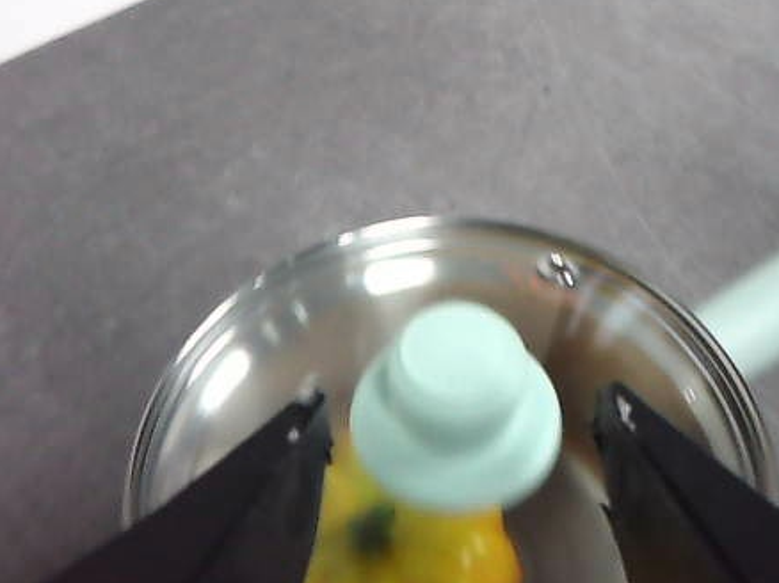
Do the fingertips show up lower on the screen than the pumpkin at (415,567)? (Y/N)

N.

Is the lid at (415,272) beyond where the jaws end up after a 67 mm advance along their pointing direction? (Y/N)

Y.

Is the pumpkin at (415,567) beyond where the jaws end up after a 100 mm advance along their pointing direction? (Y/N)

N.

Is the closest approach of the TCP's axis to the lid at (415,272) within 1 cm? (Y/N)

N.

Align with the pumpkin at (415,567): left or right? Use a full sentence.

To reach the pumpkin at (415,567), the hand has to go left.

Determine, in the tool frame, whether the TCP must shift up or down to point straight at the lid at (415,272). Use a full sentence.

In the tool frame, the vertical direction toward the lid at (415,272) is down.

